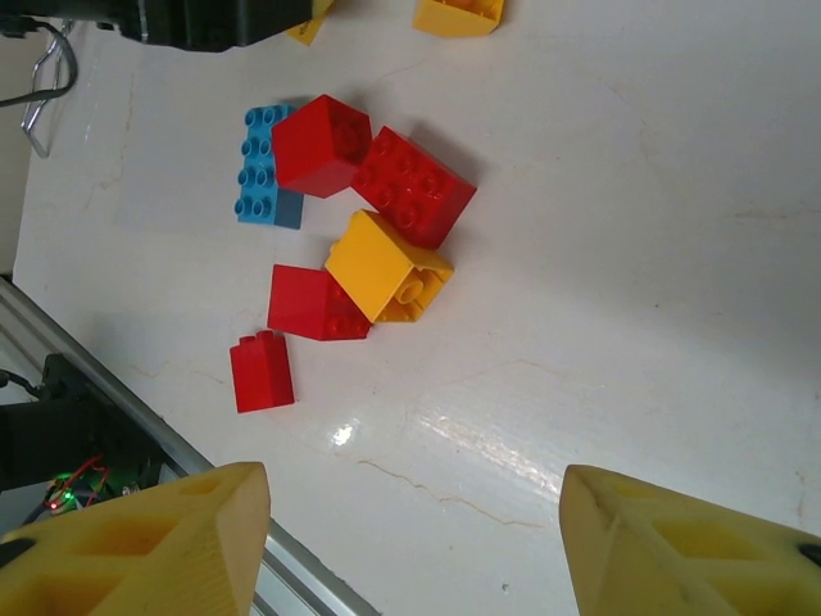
Q1. Could you estimate how far the blue lego at (263, 167) is from the fingertips of the gripper? No need to be exact.
A1. roughly 222 mm

Q2. Current distance from fingertips to the yellow lego at (385, 267)? No need to be exact.
A2. I'd put it at 122 mm.

